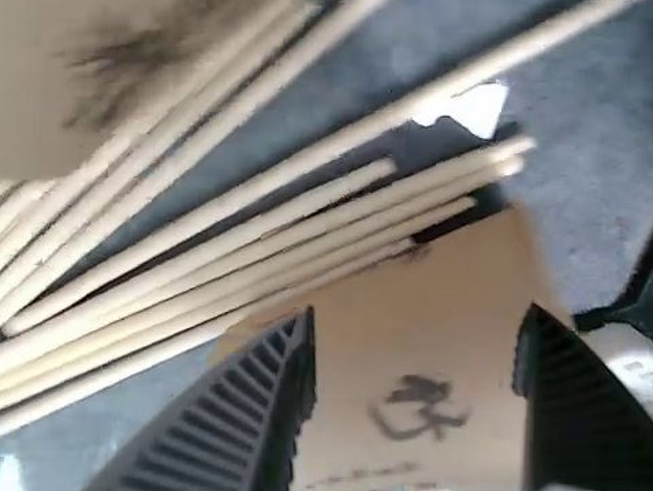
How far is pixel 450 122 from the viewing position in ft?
0.535

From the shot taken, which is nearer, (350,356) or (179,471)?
(179,471)

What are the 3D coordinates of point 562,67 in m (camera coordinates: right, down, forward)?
(0.061, -0.046, 0.155)

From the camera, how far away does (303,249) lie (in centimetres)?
18.2

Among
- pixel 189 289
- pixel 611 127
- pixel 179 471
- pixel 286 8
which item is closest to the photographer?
pixel 179 471

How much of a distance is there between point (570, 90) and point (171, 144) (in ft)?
0.347

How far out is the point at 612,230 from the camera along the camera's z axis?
187 millimetres

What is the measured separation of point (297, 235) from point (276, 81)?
46mm

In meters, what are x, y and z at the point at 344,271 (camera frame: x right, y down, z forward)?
(0.006, 0.008, 0.189)

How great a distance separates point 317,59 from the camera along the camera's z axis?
152 mm

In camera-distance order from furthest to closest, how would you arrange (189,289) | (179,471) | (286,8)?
(189,289)
(286,8)
(179,471)

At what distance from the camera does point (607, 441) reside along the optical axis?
0.291ft

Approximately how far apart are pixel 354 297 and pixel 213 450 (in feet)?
0.312

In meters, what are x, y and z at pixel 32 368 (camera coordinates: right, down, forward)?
(-0.093, 0.039, 0.205)

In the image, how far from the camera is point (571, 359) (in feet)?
0.361

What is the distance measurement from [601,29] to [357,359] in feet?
0.347

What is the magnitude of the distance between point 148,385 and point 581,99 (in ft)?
0.537

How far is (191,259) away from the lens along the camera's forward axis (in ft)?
0.597

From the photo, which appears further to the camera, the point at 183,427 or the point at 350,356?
the point at 350,356

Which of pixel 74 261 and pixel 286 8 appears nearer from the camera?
pixel 286 8

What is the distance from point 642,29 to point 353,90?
0.246 ft

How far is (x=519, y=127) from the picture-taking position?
0.541ft

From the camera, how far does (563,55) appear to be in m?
0.153
